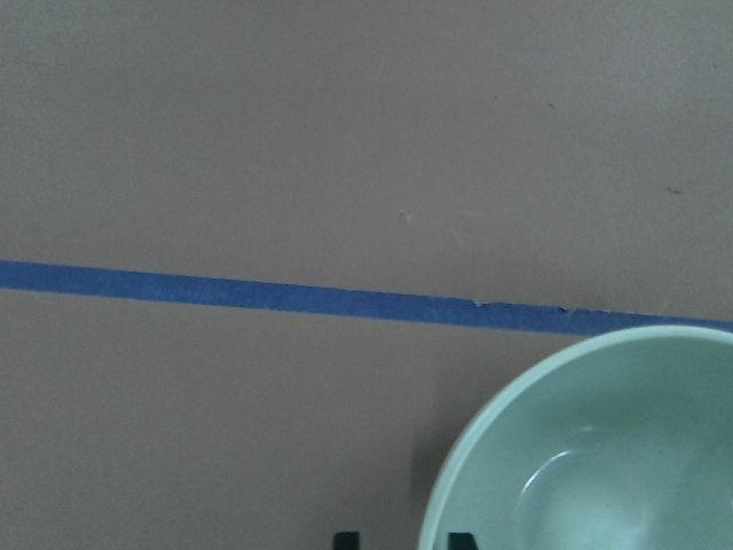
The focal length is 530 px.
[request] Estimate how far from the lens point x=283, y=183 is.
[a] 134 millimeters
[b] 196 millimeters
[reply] b
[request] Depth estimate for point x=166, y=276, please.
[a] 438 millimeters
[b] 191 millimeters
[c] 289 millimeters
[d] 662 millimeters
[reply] b
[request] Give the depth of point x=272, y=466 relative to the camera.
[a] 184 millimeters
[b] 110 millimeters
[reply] a
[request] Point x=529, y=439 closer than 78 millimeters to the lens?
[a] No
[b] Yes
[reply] a
